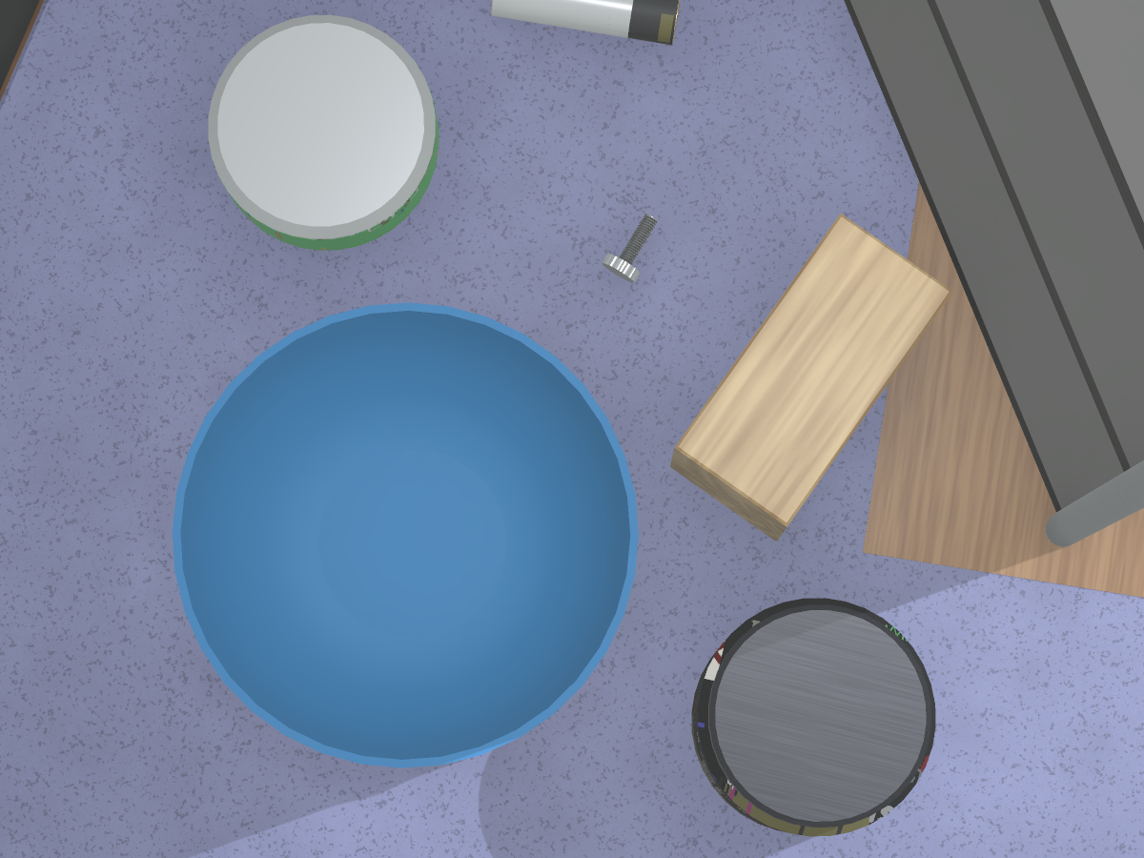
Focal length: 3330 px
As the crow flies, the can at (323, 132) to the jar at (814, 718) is 1 foot.
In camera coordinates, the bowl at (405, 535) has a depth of 4 feet.
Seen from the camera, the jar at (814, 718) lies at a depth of 4 feet.
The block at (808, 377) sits 4 feet from the camera.
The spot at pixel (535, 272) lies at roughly 4 feet from the camera.
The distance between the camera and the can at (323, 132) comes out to 4 feet.
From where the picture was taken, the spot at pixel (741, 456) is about 4 feet away.
